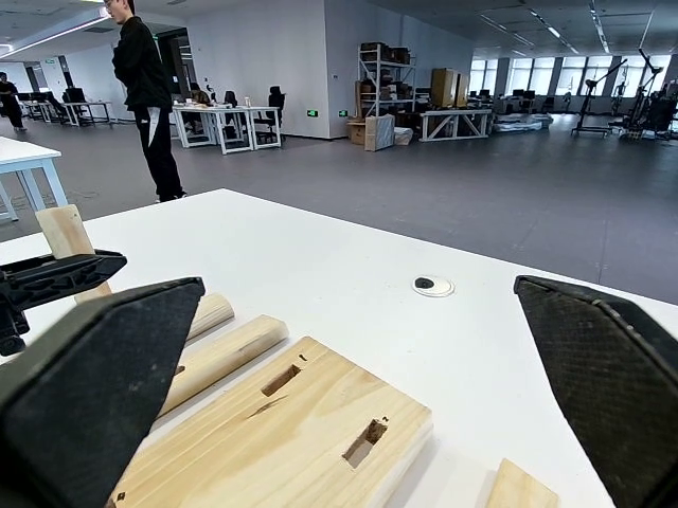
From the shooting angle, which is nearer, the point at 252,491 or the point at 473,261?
the point at 252,491

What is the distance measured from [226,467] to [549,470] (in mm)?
215

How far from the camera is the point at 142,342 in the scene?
2.73 inches

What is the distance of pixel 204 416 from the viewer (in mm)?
233

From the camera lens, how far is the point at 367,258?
1.677ft

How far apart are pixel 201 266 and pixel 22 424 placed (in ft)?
1.622

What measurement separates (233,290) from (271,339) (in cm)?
14.3

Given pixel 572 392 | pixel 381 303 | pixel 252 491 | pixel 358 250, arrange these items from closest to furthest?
pixel 572 392 → pixel 252 491 → pixel 381 303 → pixel 358 250

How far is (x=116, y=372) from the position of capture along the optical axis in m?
0.061

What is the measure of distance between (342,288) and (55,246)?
28.8cm

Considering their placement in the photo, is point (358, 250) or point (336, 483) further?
point (358, 250)

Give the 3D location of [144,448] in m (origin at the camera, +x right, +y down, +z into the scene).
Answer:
(-0.154, 0.132, 0.236)

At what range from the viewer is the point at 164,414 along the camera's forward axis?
264 millimetres

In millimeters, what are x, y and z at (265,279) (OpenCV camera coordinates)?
(-126, 16, 459)

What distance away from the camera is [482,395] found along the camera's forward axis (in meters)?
0.277

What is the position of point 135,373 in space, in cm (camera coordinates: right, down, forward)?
(-4.5, 2.2, 6.6)

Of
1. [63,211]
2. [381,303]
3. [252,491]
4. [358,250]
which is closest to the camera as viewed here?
[252,491]

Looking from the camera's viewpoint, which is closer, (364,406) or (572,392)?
(572,392)

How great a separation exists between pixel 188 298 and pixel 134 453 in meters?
0.037

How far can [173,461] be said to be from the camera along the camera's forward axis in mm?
205

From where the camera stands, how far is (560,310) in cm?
7.7

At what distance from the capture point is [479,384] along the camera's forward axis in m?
0.287

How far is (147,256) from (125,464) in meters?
0.561
